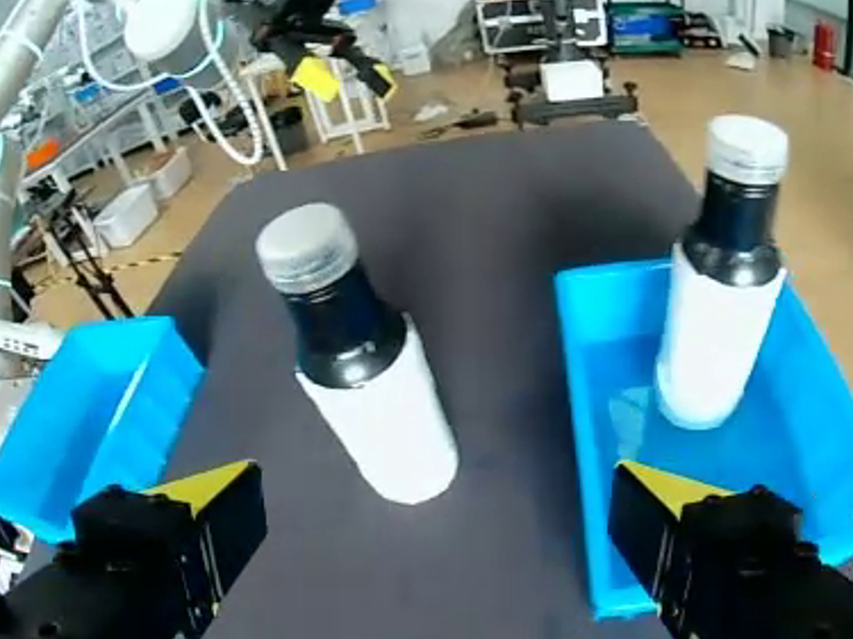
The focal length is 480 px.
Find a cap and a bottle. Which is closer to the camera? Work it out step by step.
Cap: pixel (305, 246), depth ≈ 18.3 cm
Bottle: pixel (365, 378), depth ≈ 21.7 cm
Compare the depths: 18.3 < 21.7
Answer: cap
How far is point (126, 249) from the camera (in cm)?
240.1
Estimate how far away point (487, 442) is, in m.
0.327
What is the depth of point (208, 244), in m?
0.610
